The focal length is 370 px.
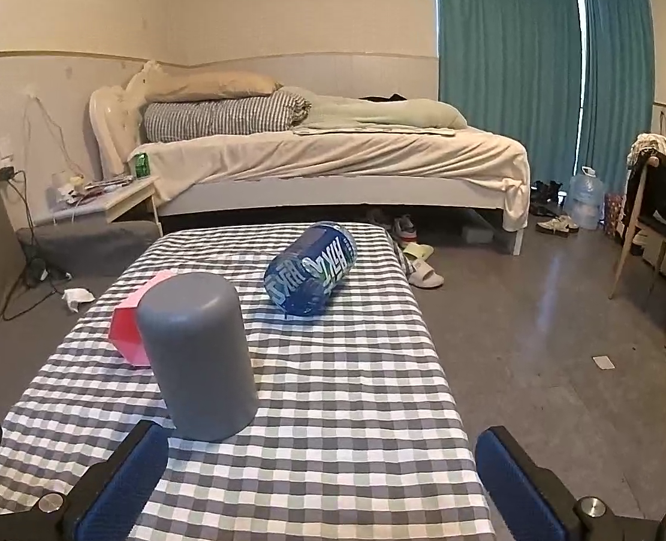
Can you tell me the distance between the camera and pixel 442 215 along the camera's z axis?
2.12 metres

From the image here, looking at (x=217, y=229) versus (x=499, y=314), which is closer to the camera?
(x=217, y=229)

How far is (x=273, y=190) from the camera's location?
5.461 ft

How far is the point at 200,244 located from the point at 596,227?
2.97 meters

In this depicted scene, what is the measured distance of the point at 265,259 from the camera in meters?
0.51

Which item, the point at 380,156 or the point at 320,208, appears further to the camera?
the point at 320,208

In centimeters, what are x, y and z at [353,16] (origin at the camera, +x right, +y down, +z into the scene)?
(18.5, -218.6, 261.3)

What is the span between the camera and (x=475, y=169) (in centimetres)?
161.7

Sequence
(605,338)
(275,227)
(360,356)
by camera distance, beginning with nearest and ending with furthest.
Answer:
(360,356)
(275,227)
(605,338)

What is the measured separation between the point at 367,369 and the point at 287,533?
6.17 inches

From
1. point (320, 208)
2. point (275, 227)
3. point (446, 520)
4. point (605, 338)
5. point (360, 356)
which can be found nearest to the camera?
point (446, 520)

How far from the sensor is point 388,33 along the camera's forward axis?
2.68 m

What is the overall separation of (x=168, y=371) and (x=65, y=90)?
1761 millimetres

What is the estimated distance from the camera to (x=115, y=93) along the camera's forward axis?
1546 millimetres

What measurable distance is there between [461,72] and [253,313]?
3307 millimetres

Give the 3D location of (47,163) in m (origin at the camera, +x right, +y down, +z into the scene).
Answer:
(-1.181, -0.499, 1.164)

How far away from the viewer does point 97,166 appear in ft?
5.14

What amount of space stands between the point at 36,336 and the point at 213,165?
1160 mm

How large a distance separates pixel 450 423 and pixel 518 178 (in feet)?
5.65

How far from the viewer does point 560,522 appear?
0.172 feet

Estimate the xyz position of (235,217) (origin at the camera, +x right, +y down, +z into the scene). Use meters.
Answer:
(-0.532, -0.297, 1.974)

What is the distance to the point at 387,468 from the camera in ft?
0.69

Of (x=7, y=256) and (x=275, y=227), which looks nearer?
(x=275, y=227)
